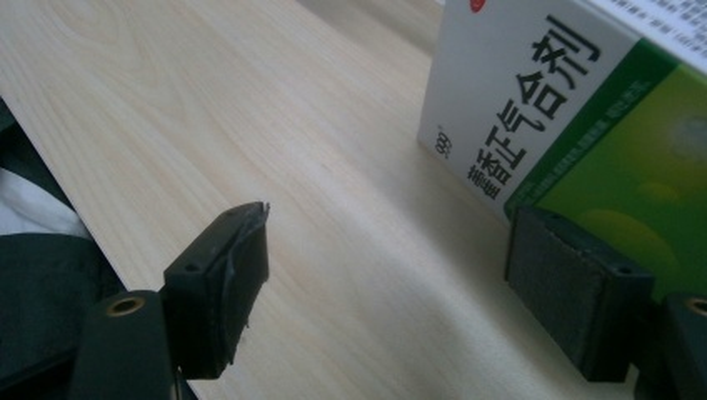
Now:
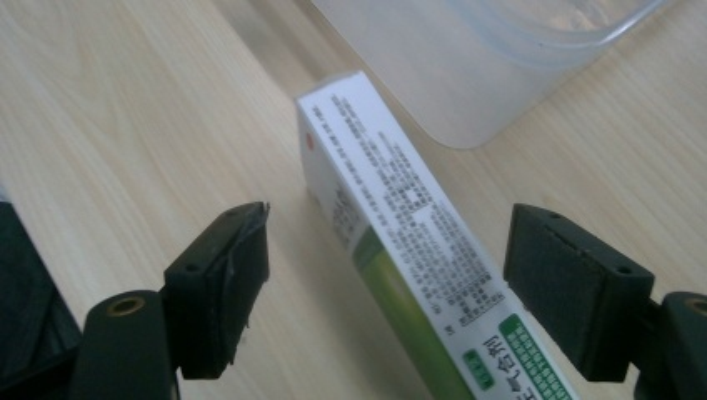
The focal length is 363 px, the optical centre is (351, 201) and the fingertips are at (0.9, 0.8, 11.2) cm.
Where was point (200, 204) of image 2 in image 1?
[290, 174]
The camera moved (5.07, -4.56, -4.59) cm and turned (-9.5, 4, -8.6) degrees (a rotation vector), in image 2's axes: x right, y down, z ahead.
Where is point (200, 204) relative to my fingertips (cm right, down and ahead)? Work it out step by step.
In image 1: (290, 174)
Lens distortion: small
With the camera's turn undone = (290, 174) rotated by (9.5, -4, 8.6) degrees = (271, 100)
Parallax in y = 100 - 204 = -104 px
Pixels from centre = 100 - 201 = -101 px
Depth = (focal length * move down - pixels from centre * move ahead) / parallax = (363 * (-4.56) - (-101) * (-4.59)) / (-104) = (-1655.28 - 463.59) / (-104) = -2118.87 / (-104) = 20.4 cm
Right of the camera = (x - centre x) * depth / focal length = (200 - 351) * 20.4 / 363 = -8.5 cm
Down from the camera = (y - centre y) * depth / focal length = (204 - 201) * 20.4 / 363 = 0.2 cm
From the fingertips = (right, down, depth) - fingertips = (-8.5, 0.2, 20.4) - (0.9, 0.8, 11.2) = (-9.4, -0.6, 9.2) cm
Between the fingers? no
